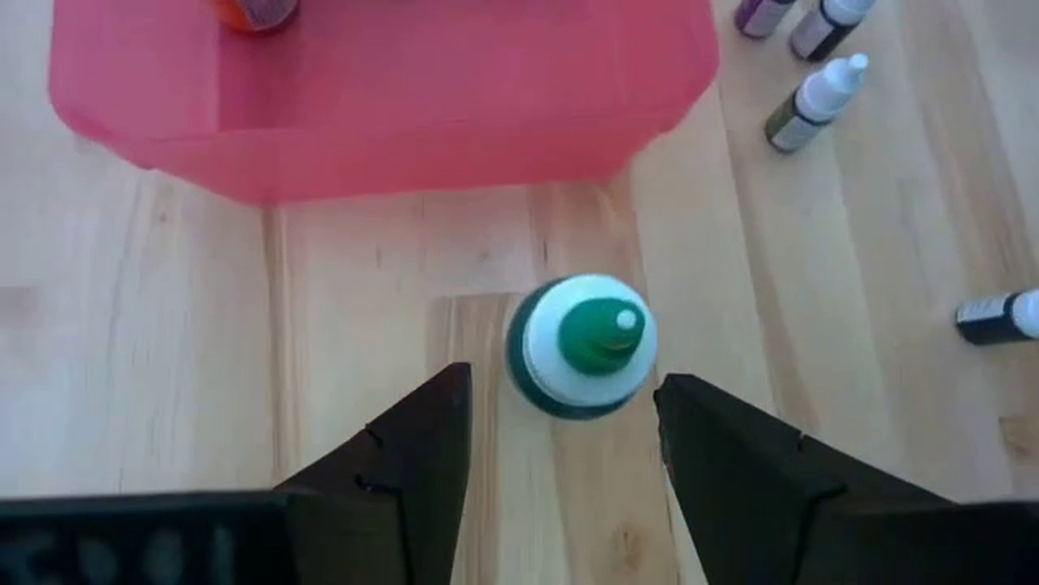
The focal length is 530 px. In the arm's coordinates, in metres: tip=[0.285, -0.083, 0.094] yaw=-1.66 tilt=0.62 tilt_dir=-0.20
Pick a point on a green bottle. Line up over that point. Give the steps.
Green bottle: at (583, 345)
Going straight down, the gripper lands at: (572, 388)
Error right in the image ≈ 0.001 m
Error up in the image ≈ 0.007 m
Image right, in the arm's axes = (cos(yaw), sin(yaw)) = (cos(-1.66), sin(-1.66)) = (-0.089, -0.996)
Image up, in the arm's axes = (-sin(yaw), cos(yaw)) = (0.996, -0.089)
Move = error right × image right + error up × image up = 0.001 × (-0.089, -0.996) + 0.007 × (0.996, -0.089) = (0.007, -0.002) m
Goal = tip + move = (0.285, -0.083) + (0.007, -0.002) = (0.292, -0.085) m
Distance to move = √(0.007² + (-0.002)²) = 0.007 m
Lined up already (within 0.02 m)? 0.007 < 0.02, so yes
